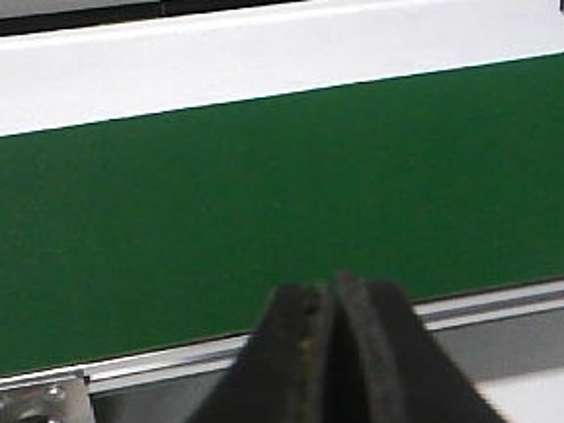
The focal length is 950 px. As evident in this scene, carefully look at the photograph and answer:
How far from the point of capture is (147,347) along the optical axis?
0.409 metres

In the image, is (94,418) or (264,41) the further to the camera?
(264,41)

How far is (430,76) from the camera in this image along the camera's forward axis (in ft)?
1.684

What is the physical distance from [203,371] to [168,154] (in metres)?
0.119

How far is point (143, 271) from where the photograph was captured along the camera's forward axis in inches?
17.19

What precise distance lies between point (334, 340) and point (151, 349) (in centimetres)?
30.6

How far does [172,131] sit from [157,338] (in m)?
0.126

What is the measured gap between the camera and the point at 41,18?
676 millimetres

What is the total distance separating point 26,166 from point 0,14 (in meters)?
0.226

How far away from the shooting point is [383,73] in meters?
0.626

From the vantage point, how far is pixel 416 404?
3.46 inches

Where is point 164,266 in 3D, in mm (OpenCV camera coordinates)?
(-52, 24, 438)

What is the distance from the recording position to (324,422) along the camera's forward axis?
9.6 cm

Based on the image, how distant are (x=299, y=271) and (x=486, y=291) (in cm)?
8.3

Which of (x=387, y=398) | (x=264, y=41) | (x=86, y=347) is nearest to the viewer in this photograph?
(x=387, y=398)

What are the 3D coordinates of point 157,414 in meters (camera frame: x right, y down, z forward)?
(-0.059, 0.095, 0.467)

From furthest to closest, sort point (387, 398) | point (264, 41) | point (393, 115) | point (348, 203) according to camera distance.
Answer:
point (264, 41) → point (393, 115) → point (348, 203) → point (387, 398)

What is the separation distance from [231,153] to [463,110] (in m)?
0.123

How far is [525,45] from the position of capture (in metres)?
0.637

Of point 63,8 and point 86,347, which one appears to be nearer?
point 86,347

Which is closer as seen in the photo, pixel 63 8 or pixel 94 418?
pixel 94 418

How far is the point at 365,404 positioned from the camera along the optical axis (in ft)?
0.308

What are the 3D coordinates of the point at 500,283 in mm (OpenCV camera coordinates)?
(95, 31, 418)
